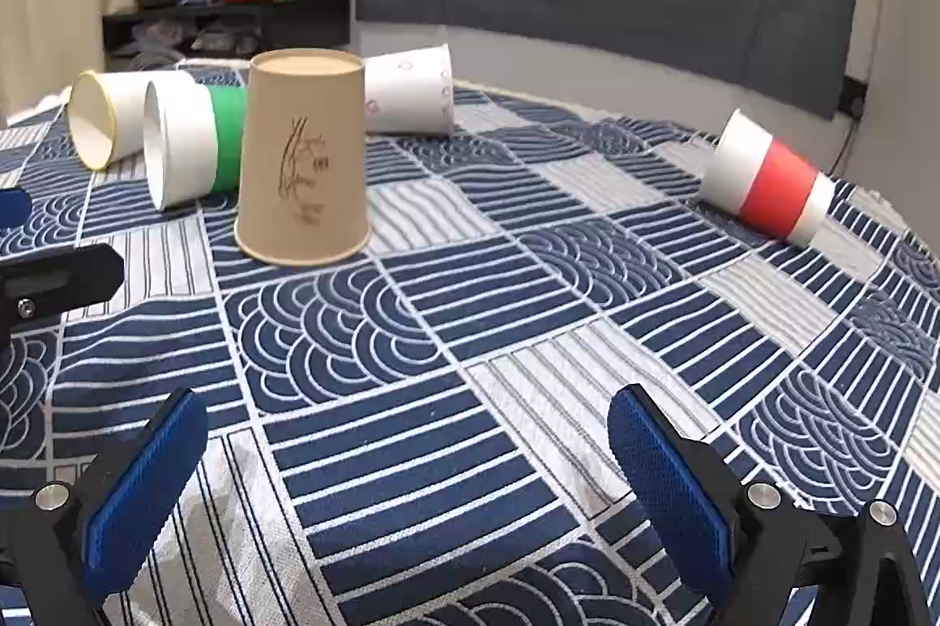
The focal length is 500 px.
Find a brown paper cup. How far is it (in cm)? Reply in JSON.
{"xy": [305, 121], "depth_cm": 19.1}
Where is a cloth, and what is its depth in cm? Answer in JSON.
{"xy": [409, 537], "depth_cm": 11.8}
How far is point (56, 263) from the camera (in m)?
0.12
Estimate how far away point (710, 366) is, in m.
0.17
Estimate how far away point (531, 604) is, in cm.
10.0
